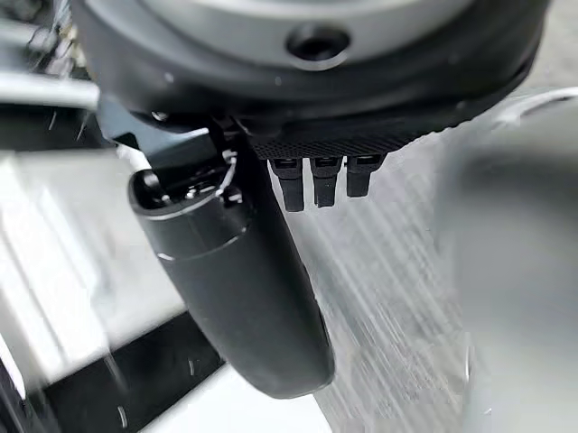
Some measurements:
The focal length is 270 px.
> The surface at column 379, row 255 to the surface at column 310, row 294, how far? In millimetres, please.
approx. 573 mm
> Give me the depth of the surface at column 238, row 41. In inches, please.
approx. 1.6 in
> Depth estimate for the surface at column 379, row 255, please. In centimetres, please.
approx. 62.2 cm
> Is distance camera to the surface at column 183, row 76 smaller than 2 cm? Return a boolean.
false
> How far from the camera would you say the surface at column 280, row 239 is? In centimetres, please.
approx. 7.3 cm
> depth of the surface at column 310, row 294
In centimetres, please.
approx. 8.8 cm
